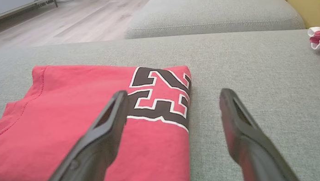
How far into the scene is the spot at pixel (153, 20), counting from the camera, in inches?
27.4 inches
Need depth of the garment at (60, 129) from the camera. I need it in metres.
0.207 metres
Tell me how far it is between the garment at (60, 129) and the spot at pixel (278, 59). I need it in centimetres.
29.1 centimetres
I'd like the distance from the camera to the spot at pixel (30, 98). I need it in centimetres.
27.5 centimetres
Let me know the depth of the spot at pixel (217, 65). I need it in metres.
0.319 metres
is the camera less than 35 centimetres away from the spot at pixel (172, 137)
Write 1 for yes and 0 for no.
1
